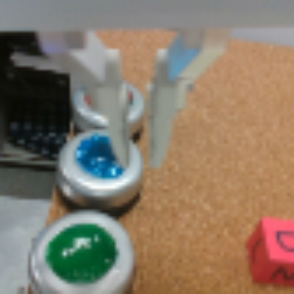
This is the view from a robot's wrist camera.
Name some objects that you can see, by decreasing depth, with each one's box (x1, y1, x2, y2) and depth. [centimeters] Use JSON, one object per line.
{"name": "round silver tin", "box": [70, 84, 144, 136], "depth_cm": 32.6}
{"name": "round silver tin", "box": [56, 130, 144, 210], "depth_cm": 27.3}
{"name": "red block", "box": [248, 217, 294, 287], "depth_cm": 26.1}
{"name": "round silver tin", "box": [28, 210, 133, 294], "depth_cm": 22.6}

